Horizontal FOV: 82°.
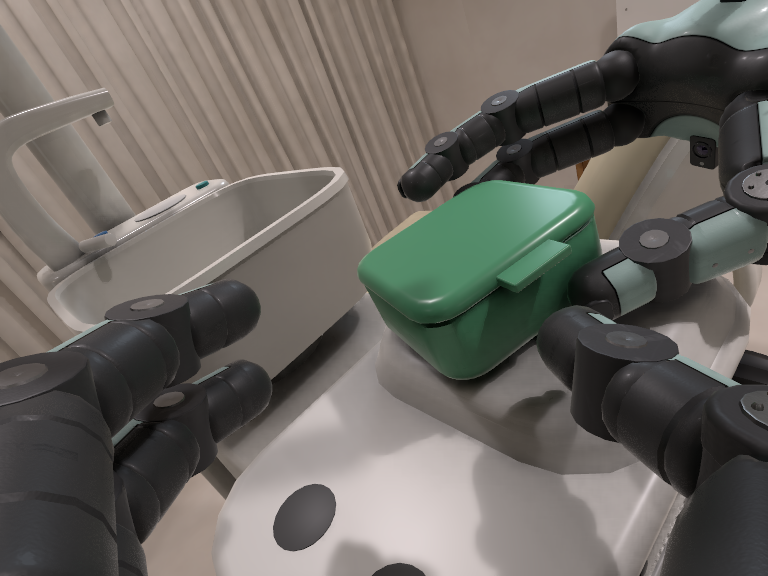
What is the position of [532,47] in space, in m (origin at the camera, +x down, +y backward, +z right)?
(-1.025, -1.897, 0.633)

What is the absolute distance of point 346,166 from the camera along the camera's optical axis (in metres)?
2.117

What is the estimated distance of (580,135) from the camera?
26.1 centimetres

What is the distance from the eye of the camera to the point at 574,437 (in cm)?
15.4

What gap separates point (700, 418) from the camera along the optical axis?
0.089 m

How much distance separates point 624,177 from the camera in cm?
42.1

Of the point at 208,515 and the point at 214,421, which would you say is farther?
the point at 208,515

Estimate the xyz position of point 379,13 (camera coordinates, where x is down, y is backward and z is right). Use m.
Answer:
(-1.291, -2.093, -0.021)

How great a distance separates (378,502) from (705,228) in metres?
0.160

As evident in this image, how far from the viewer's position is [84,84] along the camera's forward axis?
1369 mm

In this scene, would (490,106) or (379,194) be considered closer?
(490,106)

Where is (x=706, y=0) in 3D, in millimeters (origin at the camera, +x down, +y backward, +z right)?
(-141, -218, 158)

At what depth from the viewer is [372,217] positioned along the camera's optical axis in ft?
7.410

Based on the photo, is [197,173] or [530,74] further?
[530,74]

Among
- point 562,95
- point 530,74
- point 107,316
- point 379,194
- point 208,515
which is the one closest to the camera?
point 107,316

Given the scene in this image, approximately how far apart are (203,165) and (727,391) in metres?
1.822

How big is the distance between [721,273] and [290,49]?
197.3cm

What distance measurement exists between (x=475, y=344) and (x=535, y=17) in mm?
2079

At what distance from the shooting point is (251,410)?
14.9 centimetres

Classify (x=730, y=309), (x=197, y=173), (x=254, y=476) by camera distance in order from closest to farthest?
1. (x=730, y=309)
2. (x=254, y=476)
3. (x=197, y=173)

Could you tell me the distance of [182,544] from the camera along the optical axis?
52.33 inches

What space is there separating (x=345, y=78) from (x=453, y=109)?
2.039 ft

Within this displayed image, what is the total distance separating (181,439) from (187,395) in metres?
0.017
